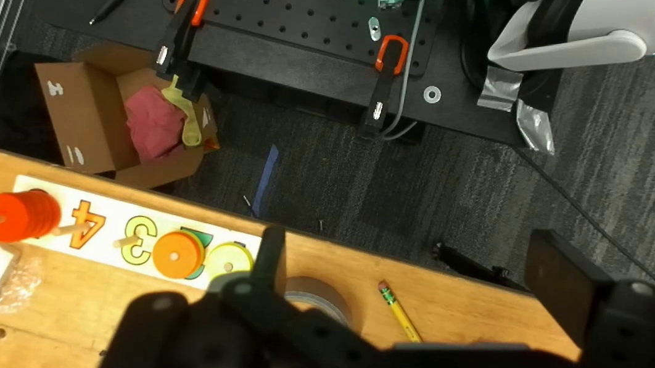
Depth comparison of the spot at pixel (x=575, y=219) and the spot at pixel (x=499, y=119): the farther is the spot at pixel (x=575, y=219).
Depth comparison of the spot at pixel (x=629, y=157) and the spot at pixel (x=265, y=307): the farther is the spot at pixel (x=629, y=157).
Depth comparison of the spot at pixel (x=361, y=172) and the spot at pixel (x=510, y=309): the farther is the spot at pixel (x=361, y=172).
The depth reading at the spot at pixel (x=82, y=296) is 38.3 cm.
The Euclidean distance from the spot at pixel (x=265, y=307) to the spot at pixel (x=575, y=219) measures 154.0 cm.
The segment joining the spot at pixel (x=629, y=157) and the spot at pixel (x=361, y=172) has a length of 84.9 cm.
